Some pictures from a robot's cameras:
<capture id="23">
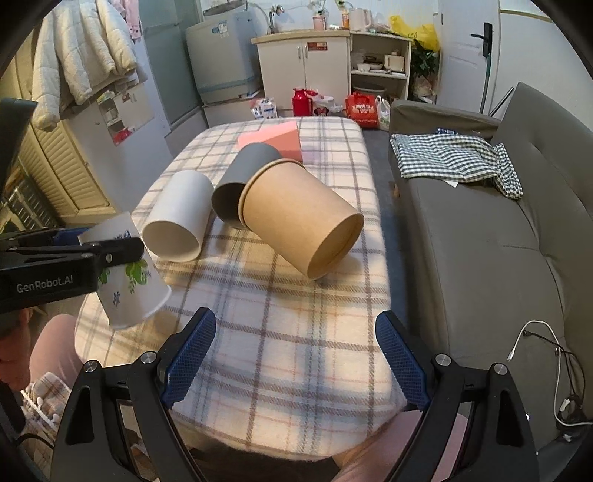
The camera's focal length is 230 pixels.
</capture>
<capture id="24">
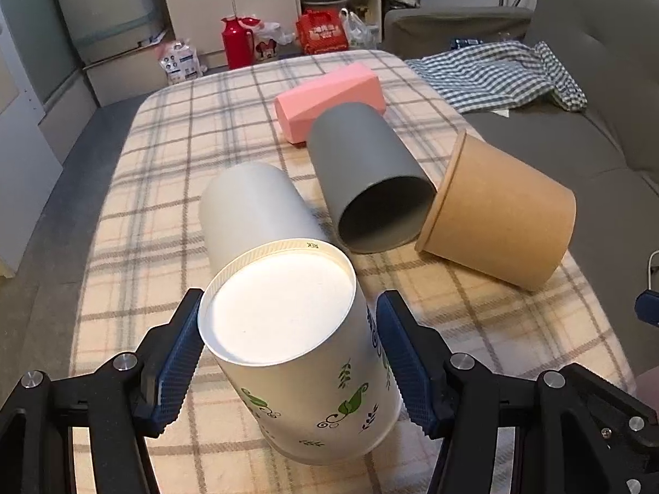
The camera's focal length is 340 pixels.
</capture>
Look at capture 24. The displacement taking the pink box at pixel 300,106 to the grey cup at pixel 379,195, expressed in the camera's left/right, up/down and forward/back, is 2.4 in right, 3.2 in down and 1.4 in back.
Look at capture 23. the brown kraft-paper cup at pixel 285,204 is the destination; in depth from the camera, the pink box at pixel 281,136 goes closer
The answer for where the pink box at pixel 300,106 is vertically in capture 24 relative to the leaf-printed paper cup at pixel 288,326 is up.
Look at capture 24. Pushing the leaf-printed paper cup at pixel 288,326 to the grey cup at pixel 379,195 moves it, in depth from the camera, farther
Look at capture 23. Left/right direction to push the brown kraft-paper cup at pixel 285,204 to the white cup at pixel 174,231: left.
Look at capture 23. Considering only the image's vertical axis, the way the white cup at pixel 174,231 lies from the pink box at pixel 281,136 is down.
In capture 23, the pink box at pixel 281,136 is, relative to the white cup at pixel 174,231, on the right.
